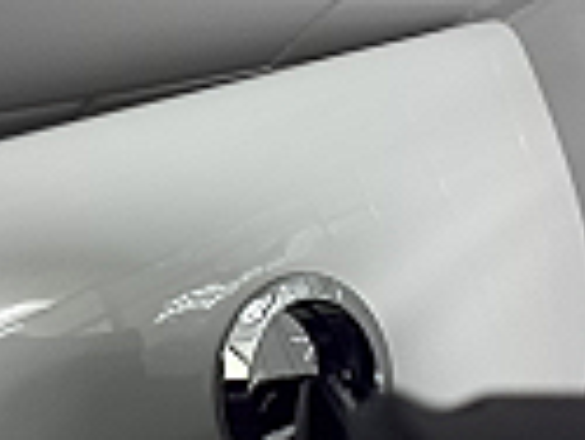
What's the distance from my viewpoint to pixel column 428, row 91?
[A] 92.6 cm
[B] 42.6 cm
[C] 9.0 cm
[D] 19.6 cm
[D]
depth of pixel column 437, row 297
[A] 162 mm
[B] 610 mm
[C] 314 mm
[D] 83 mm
[A]
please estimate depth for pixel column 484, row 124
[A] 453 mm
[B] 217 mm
[B]
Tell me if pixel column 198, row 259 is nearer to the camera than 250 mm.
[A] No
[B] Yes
[B]
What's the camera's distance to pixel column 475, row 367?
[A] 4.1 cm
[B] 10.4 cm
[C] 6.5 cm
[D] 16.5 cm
[D]
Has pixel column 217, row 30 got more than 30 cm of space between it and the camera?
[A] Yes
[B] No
[B]
